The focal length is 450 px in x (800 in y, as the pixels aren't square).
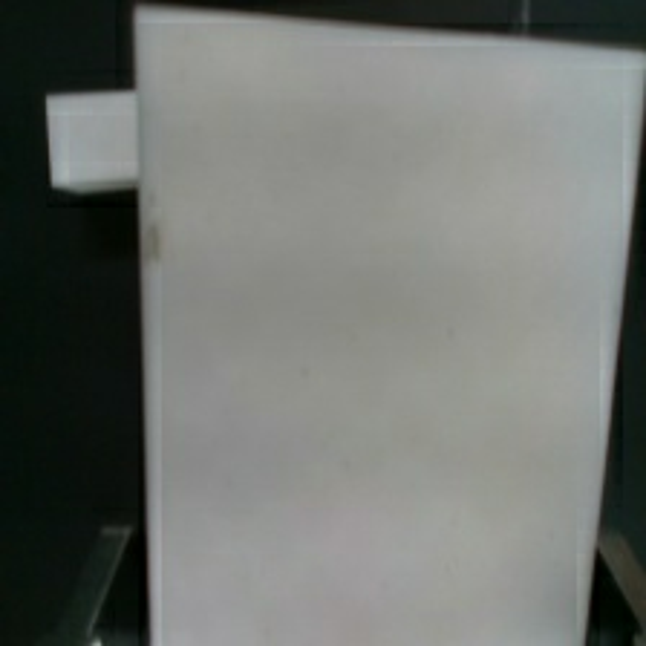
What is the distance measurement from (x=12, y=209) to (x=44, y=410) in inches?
2.19

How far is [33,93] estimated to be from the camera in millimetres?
213

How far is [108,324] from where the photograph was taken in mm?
223

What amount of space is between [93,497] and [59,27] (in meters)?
0.13

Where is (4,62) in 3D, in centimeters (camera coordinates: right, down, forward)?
(-15.0, -6.7, 21.0)

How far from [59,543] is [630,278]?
31.5 centimetres

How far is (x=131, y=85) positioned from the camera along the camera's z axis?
219mm

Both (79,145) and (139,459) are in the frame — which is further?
(139,459)

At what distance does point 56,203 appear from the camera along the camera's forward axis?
0.22 m

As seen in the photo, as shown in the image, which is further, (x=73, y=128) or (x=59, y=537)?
(x=59, y=537)

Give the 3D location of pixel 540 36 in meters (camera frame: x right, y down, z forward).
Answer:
(0.114, -0.085, 0.245)

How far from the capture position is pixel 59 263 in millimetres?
218

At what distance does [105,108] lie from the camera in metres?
0.19

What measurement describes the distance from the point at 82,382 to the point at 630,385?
0.29 meters

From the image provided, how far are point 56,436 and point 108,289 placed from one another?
48 millimetres

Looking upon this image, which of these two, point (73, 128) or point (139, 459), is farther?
point (139, 459)

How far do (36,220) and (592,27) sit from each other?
0.29 m

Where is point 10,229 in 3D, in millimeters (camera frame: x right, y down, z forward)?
(-150, -23, 215)

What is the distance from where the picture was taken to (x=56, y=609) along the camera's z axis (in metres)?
0.23

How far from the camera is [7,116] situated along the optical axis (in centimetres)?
21.2

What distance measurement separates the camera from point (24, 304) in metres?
0.22
